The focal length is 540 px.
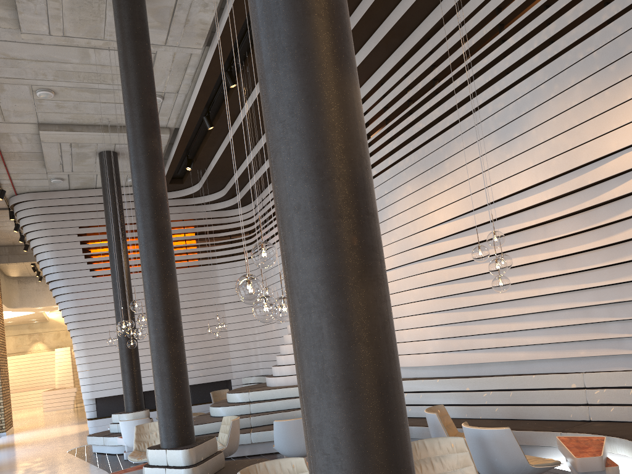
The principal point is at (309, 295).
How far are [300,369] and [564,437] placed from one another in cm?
449

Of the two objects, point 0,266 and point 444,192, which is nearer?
point 444,192

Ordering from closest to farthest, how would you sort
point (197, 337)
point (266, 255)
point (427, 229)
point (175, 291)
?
point (266, 255) → point (175, 291) → point (427, 229) → point (197, 337)

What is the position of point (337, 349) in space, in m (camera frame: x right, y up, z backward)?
(0.09, -0.18, -1.80)

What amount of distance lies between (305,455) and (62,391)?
21259 millimetres

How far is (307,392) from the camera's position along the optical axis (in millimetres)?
1872

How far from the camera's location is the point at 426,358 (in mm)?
7460

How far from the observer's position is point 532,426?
6050 mm

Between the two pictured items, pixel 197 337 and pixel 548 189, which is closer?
pixel 548 189

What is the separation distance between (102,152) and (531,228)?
8.72 metres

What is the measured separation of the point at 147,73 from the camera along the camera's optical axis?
20.3ft

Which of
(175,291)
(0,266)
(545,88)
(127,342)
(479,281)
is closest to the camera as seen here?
(545,88)

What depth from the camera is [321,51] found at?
1.89 m

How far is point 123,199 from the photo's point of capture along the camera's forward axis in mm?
13902

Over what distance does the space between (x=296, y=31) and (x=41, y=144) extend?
396 inches

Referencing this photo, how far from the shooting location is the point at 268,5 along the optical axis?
194 cm

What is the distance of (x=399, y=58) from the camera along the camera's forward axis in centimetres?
734

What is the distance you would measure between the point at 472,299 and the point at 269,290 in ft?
9.61

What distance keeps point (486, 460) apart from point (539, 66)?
373cm

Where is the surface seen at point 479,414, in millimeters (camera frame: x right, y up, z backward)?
(2151, -1498, -6876)

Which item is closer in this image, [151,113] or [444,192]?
[151,113]

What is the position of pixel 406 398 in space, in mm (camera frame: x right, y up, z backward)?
(1371, -1453, -7711)

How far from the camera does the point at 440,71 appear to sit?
666cm
